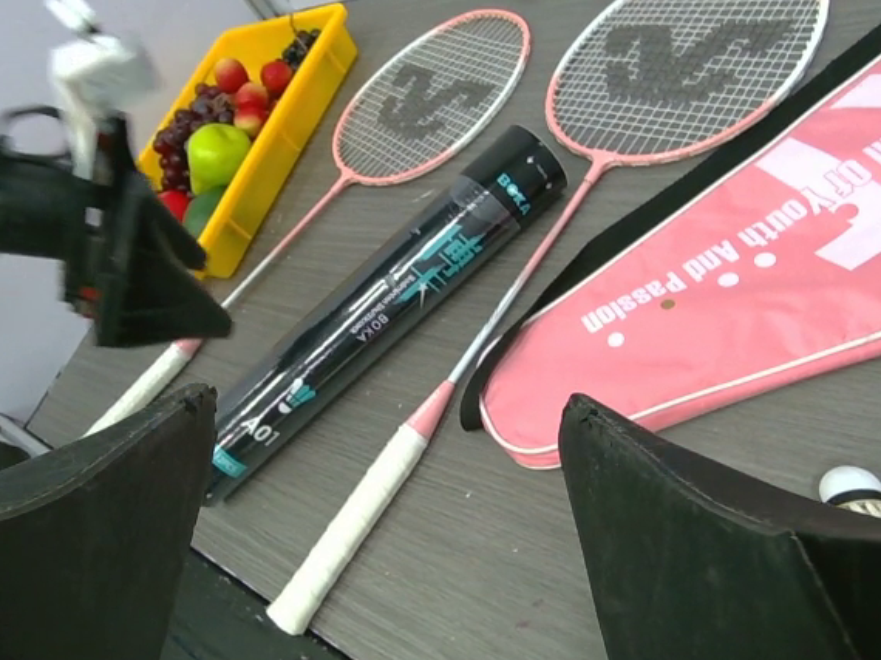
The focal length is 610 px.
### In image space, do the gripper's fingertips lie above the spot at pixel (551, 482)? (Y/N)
Y

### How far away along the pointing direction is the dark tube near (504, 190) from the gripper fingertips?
about 29 centimeters

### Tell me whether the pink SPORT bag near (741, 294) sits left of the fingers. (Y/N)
N

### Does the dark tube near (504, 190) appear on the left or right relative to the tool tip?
right

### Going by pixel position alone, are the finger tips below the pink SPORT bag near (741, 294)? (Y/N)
Y

